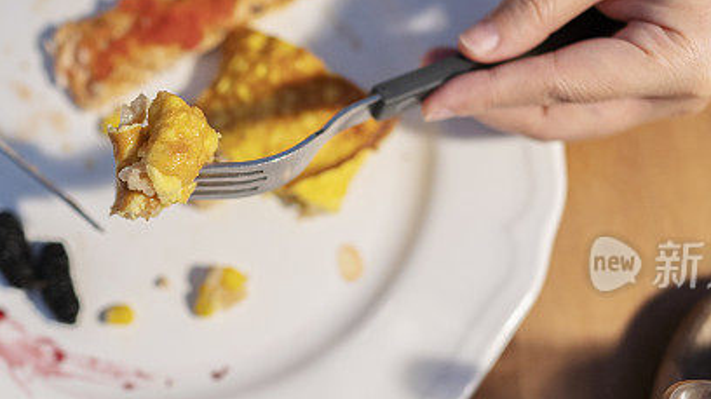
how far away is the fork at (363, 110) from the camera in this shot
A rough figure will do. Tell me briefly. Roughly 34 cm.
